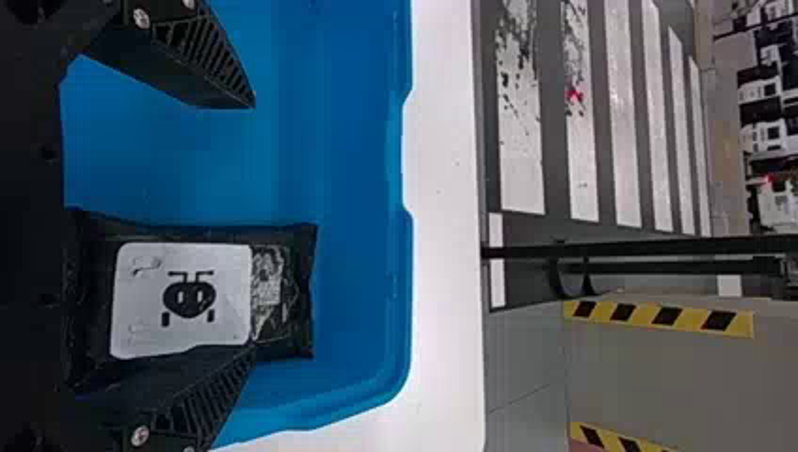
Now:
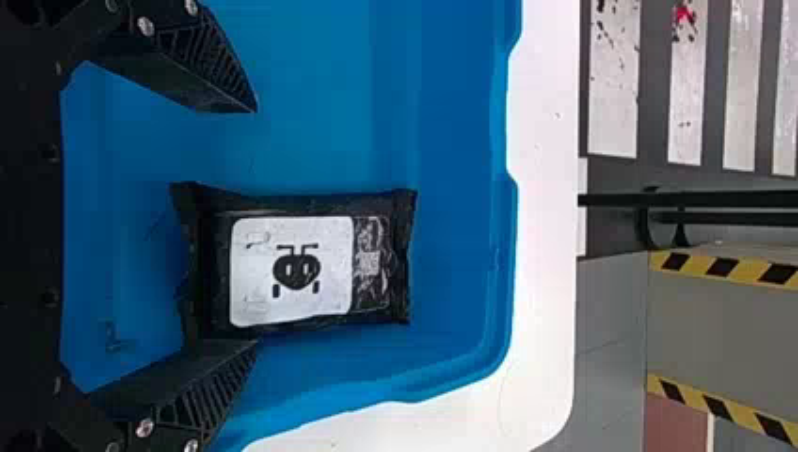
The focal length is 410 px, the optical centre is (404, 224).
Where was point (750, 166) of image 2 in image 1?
[637, 223]
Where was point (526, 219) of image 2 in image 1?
[430, 257]
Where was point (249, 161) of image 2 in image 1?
[145, 190]
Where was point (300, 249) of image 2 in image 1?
[193, 276]
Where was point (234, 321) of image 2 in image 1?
[115, 352]
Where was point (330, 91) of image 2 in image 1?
[235, 129]
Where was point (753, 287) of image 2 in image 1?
[653, 330]
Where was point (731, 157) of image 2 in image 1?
[622, 215]
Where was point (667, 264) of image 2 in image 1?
[577, 312]
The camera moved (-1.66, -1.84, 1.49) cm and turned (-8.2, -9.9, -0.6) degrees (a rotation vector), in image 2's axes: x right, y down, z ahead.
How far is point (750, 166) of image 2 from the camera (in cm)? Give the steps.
Same point in image 1: (637, 223)
Lens distortion: small
Corrected for the turn = (637, 223) rotated by (8.2, 9.9, 0.6) degrees = (746, 163)
Parallax in x = 746 − 750 = -4 px, too small to triangulate
Depth by eye ≈ 271.7 cm
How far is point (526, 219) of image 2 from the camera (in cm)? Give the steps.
Same point in image 1: (430, 257)
Lens distortion: small
Corrected for the turn = (430, 257) rotated by (8.2, 9.9, 0.6) degrees = (503, 199)
Parallax in x = 503 − 526 = -23 px
Pixels from centre = 503 − 404 = 99 px
Depth = (focal length × move right − pixels from centre × move ahead) / parallax = (410 × (-1.66) − 99 × 1.49) / (-23) = (-680.6 − 147.51) / (-23) = -828.11 / (-23) = 36.0 cm
